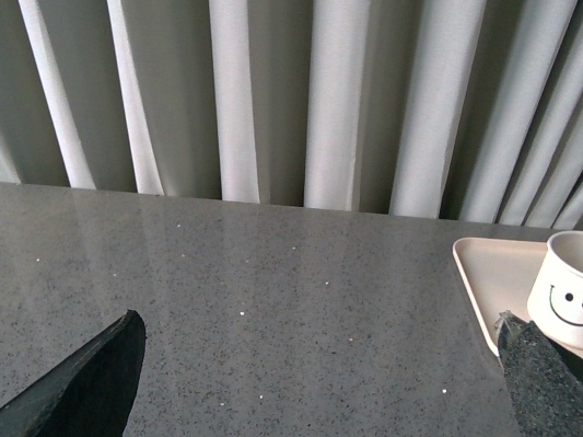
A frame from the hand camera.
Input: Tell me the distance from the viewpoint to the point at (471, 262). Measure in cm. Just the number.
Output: 56.0
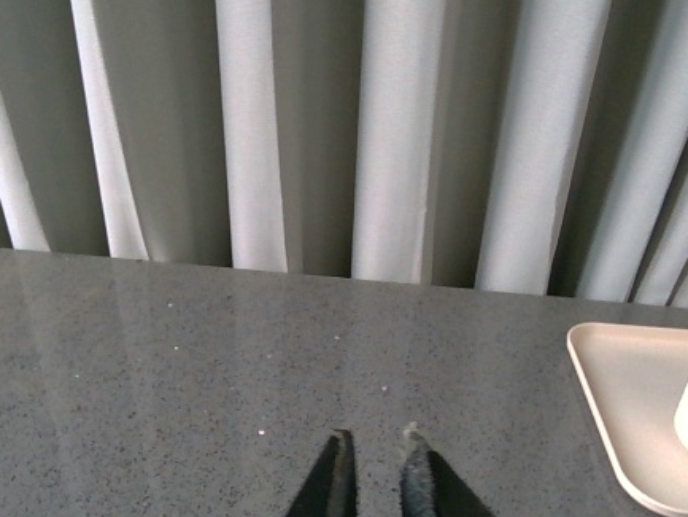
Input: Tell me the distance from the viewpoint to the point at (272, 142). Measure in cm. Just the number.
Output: 59.9
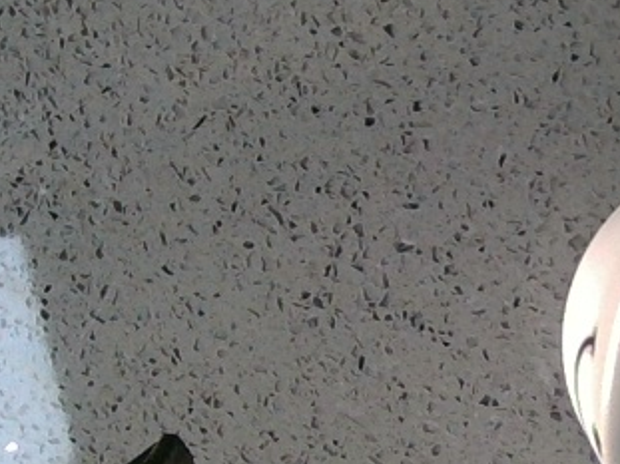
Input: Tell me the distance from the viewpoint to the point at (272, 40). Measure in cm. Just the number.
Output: 19.4
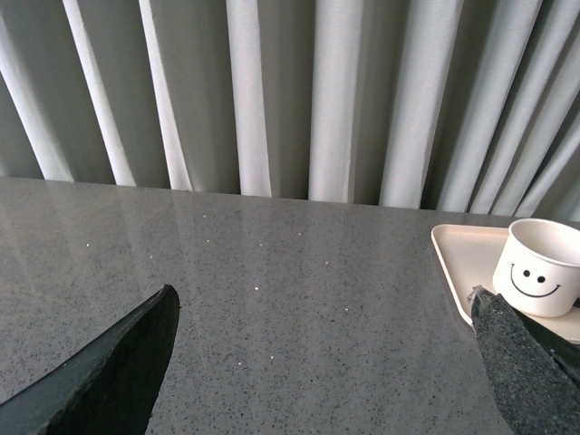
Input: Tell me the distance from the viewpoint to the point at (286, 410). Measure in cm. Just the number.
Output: 32.6
